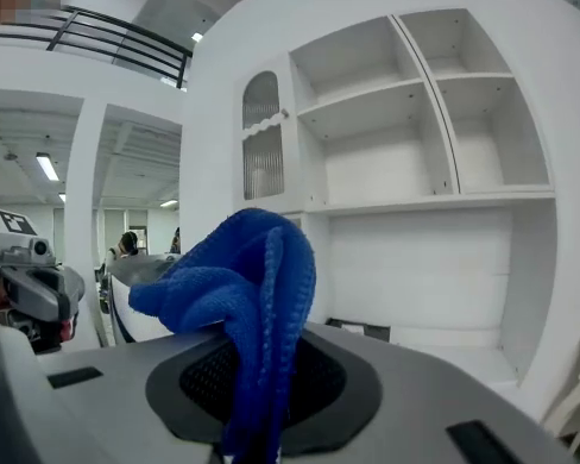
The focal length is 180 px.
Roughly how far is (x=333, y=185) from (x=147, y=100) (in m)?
1.863

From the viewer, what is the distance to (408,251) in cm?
58.8

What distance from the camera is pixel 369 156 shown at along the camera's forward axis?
25.67 inches

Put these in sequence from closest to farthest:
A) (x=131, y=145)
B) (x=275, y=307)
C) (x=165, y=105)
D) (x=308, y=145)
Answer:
1. (x=275, y=307)
2. (x=308, y=145)
3. (x=165, y=105)
4. (x=131, y=145)

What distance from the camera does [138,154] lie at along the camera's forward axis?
6.381 feet

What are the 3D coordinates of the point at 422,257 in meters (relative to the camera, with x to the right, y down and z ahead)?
(0.465, 0.087, 0.561)

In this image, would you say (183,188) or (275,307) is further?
(183,188)

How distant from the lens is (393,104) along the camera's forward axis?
45.6 cm

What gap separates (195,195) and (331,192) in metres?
1.095

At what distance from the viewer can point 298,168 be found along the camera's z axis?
20.38 inches

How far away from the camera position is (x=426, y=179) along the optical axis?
0.550 metres

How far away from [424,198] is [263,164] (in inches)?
19.55

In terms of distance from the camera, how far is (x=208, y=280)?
0.082m

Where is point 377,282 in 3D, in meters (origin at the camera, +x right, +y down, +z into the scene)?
(0.332, 0.189, 0.641)

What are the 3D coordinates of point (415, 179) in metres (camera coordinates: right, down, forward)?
(0.449, -0.186, 0.570)

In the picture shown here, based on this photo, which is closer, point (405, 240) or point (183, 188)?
point (405, 240)

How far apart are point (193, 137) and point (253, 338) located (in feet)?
5.818

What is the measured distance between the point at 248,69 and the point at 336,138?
3.113 feet

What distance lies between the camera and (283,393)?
7.0cm

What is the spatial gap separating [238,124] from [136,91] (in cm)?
150.9

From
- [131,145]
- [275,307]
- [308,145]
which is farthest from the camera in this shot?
[131,145]

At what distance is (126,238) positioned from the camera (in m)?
1.382

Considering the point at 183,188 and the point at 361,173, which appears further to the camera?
the point at 183,188
